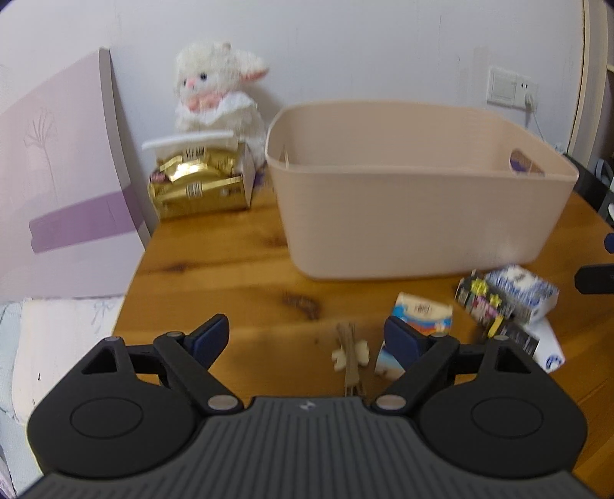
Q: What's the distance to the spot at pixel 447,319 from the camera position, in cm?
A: 19.9 centimeters
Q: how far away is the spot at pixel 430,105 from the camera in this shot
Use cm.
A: 31.5 centimeters
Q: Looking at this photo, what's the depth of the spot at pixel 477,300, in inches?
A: 8.1 inches
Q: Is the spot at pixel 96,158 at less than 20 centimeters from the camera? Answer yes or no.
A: No
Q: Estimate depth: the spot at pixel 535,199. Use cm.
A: 17.6 centimeters
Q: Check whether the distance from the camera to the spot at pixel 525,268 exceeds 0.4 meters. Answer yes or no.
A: No
